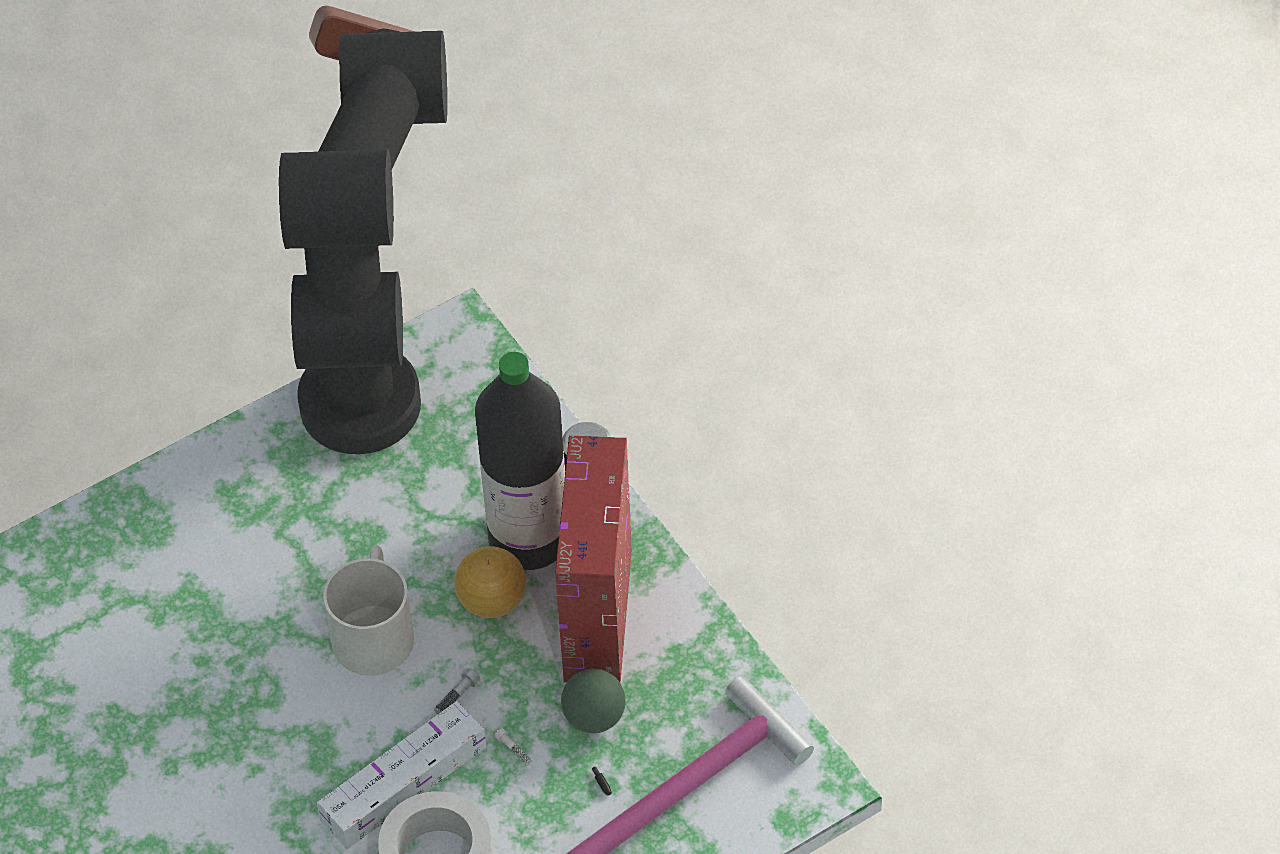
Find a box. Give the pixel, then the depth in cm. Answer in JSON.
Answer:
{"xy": [594, 555], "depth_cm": 348.6}

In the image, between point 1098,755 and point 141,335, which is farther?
point 141,335

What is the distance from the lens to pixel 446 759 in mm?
3557

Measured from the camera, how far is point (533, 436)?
353.9 cm

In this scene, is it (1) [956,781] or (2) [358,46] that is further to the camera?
(1) [956,781]

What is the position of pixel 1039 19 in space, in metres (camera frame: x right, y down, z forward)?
(0.577, -0.589, 5.029)

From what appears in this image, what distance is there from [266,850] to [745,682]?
20.53 inches

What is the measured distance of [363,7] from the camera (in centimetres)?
507.3

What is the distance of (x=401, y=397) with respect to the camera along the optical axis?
382.3cm

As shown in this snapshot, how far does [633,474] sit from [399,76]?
953 mm

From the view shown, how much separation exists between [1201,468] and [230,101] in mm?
1478

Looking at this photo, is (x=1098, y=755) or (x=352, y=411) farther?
(x=1098, y=755)

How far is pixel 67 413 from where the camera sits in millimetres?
4657

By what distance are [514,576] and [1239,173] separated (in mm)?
1623

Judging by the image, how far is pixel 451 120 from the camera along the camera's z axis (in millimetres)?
4943

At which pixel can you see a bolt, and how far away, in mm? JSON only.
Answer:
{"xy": [507, 741], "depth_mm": 3593}

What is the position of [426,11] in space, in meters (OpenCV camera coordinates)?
(-0.311, -0.605, 5.066)

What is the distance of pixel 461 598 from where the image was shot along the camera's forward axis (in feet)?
12.01

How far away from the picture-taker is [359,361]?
370.9 cm
